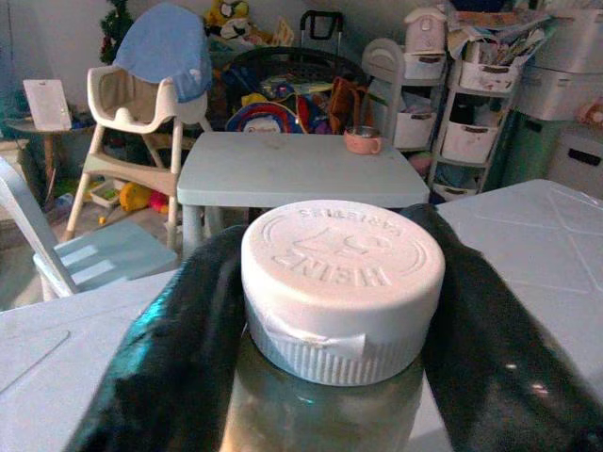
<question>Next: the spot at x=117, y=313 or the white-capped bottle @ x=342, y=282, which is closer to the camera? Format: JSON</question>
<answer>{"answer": "white-capped bottle @ x=342, y=282"}</answer>
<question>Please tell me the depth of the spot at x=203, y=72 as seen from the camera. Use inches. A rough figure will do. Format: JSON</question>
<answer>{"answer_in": 51}</answer>
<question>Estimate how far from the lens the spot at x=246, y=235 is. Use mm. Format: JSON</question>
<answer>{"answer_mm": 74}</answer>
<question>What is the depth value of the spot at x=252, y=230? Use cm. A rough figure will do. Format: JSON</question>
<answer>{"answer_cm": 8}</answer>
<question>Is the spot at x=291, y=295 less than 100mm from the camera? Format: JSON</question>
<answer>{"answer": true}</answer>
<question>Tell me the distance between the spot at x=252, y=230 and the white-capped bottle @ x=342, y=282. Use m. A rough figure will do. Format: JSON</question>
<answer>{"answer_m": 0.02}</answer>
